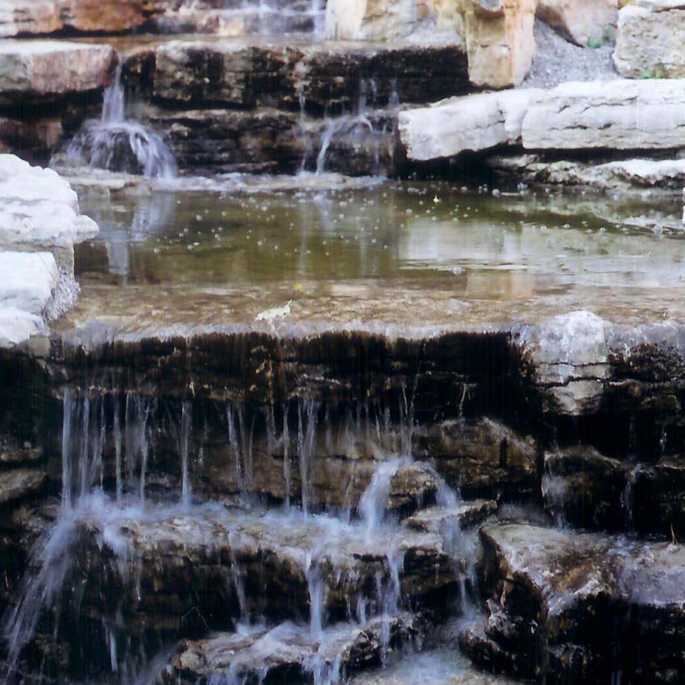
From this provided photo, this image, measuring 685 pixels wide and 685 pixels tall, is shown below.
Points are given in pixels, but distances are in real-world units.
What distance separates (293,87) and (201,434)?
4487mm

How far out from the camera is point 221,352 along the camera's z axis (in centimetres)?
427

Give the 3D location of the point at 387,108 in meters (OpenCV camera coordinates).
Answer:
(0.32, -1.68, 8.49)

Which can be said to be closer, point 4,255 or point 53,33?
point 4,255

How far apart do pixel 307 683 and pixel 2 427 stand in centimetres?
152

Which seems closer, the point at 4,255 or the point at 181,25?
the point at 4,255

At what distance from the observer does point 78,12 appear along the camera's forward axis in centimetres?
999

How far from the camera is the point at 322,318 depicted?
432cm

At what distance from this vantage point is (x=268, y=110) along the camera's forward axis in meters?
8.36

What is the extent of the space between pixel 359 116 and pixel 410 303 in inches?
161

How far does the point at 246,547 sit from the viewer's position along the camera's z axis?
4.13 metres

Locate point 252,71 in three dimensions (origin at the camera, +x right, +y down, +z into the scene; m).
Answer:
(-0.64, -1.92, 8.36)

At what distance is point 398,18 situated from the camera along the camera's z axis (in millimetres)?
9160

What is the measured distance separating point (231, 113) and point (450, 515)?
4.80m

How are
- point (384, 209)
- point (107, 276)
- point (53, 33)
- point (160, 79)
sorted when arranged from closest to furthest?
1. point (107, 276)
2. point (384, 209)
3. point (160, 79)
4. point (53, 33)

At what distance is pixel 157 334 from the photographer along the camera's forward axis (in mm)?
4294

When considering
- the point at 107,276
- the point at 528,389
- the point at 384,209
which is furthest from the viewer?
the point at 384,209

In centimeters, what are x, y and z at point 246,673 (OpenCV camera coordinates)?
(-32, 108, 386)

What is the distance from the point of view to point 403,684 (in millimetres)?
3847

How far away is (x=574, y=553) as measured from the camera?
3.92m

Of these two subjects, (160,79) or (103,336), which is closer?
(103,336)

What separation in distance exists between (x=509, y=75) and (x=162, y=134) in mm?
2506

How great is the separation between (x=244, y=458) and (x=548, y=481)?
113cm
